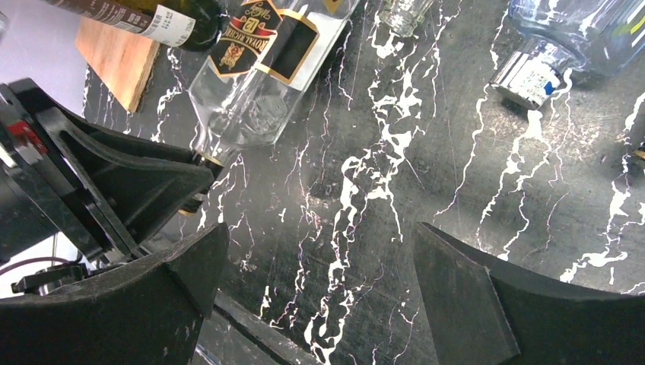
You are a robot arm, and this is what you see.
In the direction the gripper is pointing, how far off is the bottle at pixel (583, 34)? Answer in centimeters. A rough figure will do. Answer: 8
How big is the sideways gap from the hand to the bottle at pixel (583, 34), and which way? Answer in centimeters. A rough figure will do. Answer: right by 14
